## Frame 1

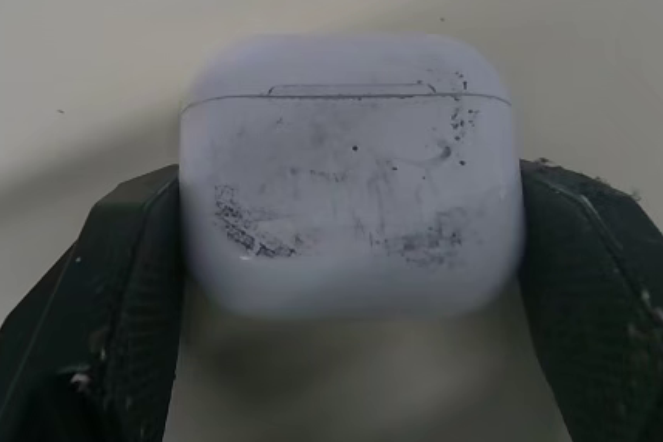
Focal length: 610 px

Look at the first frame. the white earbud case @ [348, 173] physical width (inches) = 1.9
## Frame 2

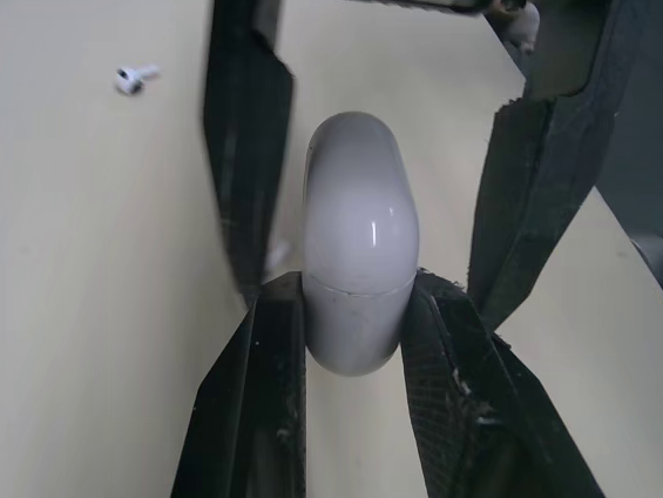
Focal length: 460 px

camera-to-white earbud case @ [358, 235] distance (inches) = 3.0
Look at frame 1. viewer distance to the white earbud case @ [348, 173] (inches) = 3.2
